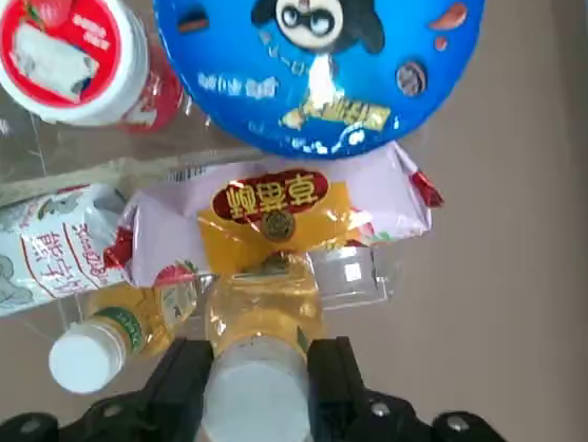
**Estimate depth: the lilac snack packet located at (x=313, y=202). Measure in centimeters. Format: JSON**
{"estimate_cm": 21.7}

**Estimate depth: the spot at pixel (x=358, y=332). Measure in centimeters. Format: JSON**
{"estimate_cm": 40.8}

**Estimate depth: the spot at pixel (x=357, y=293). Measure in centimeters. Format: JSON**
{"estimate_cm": 40.3}

